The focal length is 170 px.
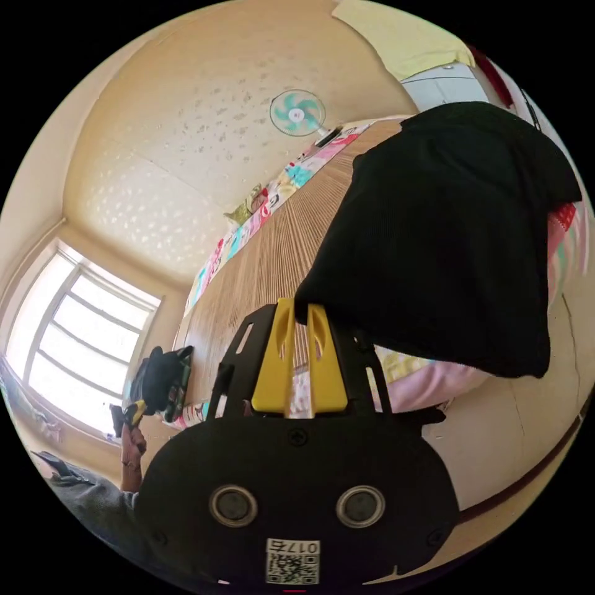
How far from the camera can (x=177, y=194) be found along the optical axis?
1.217 m

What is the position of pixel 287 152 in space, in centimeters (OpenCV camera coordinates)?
(-8.6, -124.4, 112.4)

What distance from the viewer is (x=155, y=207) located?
123.8cm

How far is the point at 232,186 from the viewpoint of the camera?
128.1 cm

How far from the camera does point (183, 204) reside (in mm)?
1304

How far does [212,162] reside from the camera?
108.2 cm

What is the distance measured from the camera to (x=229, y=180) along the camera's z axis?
1.235 meters

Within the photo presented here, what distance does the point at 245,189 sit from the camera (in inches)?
52.10

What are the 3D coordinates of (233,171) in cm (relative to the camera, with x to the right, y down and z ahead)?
(-55.7, -112.4, 118.4)

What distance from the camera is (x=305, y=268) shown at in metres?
0.412

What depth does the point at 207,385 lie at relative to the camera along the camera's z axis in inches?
20.38

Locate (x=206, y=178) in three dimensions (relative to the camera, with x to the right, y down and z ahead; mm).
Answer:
(-808, -1096, 1179)

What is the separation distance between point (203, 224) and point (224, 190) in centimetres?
41.7

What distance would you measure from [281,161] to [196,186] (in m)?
0.791
